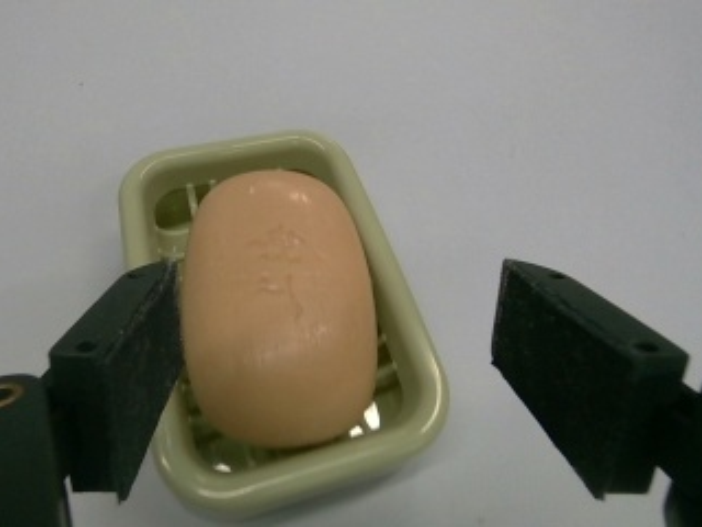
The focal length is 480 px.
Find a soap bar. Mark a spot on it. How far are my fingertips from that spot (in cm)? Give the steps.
Where the fingertips would meet: at (328, 295), depth ~ 11.4 cm
Soap bar: at (279, 332), depth ~ 11.6 cm
Forward = object depth - fingertip depth = 11.6 - 11.4 = 0.2 cm
Right of the fingertips ~ -1.2 cm
Down from the fingertips ~ 0.9 cm
Straight-line distance = sqrt(forward**2 + right**2 + down**2) = sqrt(0.2**2 + (-1.2)**2 + 0.9**2) = 1.5 cm
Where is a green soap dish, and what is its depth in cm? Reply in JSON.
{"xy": [238, 479], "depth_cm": 12.2}
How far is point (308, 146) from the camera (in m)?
0.180
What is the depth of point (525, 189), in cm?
21.8
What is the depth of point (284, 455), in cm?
12.8
